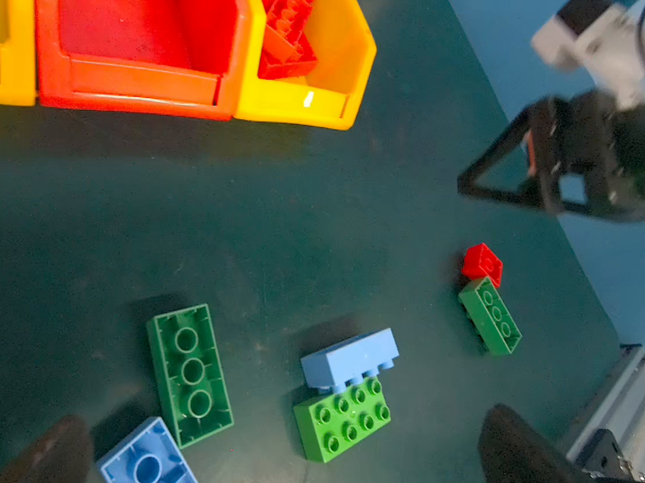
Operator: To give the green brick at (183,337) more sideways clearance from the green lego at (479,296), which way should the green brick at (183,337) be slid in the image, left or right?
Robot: left
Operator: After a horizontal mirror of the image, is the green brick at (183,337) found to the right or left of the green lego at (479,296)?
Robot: right
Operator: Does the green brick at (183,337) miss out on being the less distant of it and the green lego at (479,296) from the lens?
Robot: no
